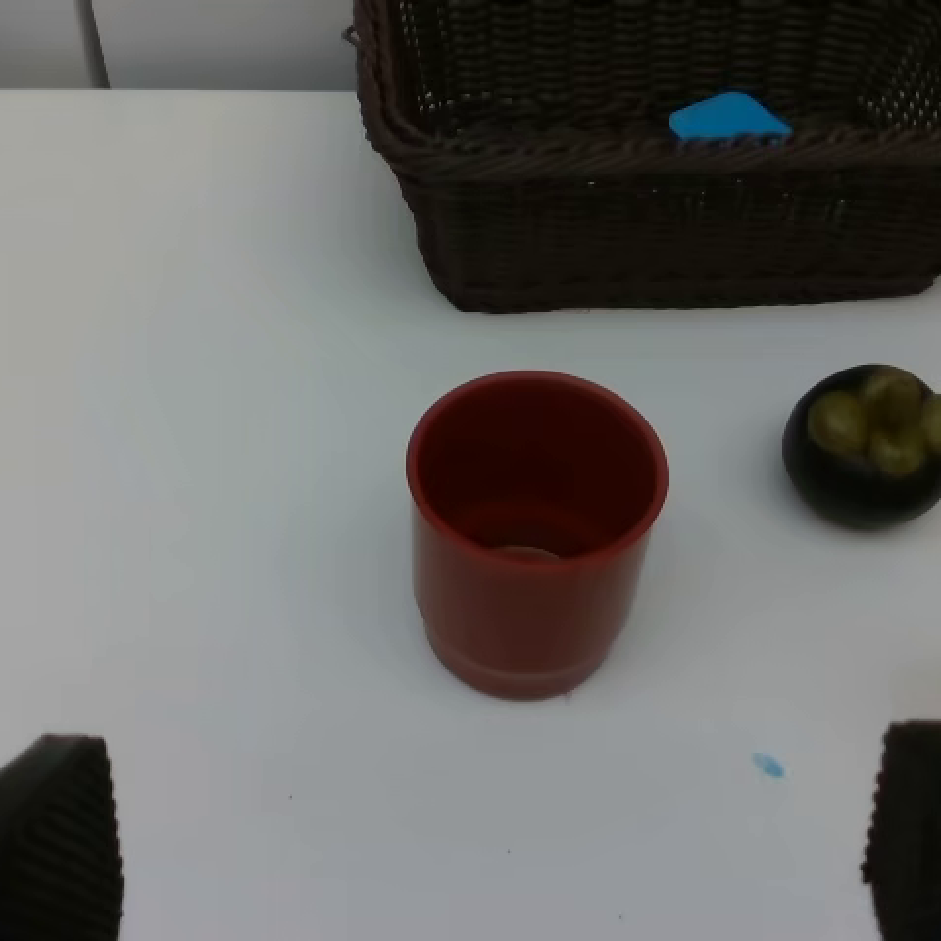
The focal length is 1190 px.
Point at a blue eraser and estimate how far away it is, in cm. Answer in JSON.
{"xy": [728, 118], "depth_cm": 60.4}
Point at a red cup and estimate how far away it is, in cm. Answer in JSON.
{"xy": [536, 530], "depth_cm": 46.1}
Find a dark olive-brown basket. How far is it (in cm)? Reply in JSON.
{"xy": [687, 236], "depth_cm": 51.9}
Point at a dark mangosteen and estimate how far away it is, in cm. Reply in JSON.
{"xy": [873, 447], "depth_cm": 45.2}
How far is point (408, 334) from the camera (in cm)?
55.5
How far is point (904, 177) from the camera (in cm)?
49.2
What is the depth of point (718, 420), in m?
0.525
